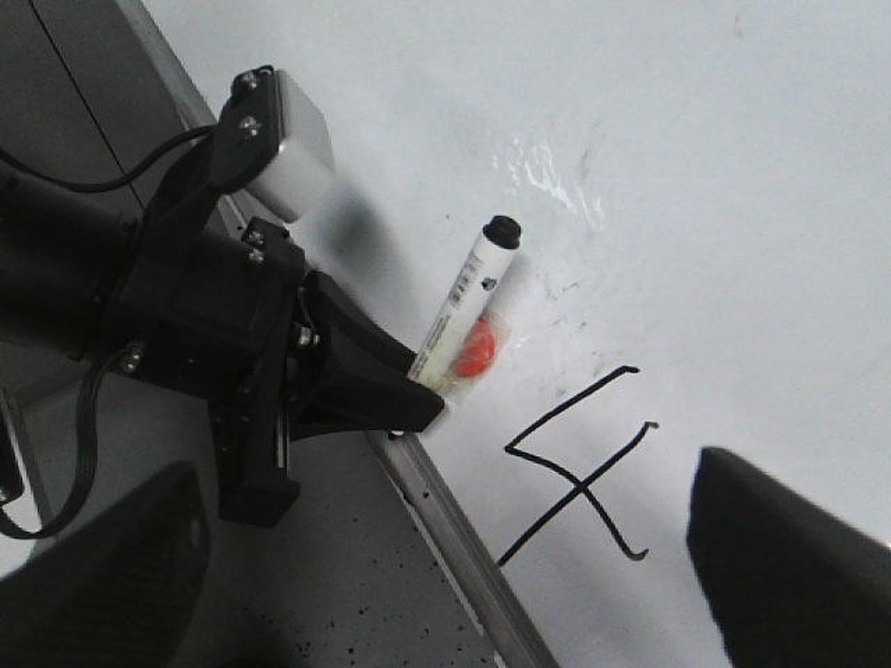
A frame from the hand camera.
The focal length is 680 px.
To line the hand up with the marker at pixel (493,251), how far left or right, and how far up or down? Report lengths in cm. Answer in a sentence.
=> Relative to where the gripper currently aims, the marker lies 1.8 centimeters right and 0.3 centimeters up.
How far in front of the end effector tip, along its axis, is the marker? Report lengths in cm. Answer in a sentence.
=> The marker lies ahead of the gripper tips, along the gripper axis, by 15.9 centimeters.
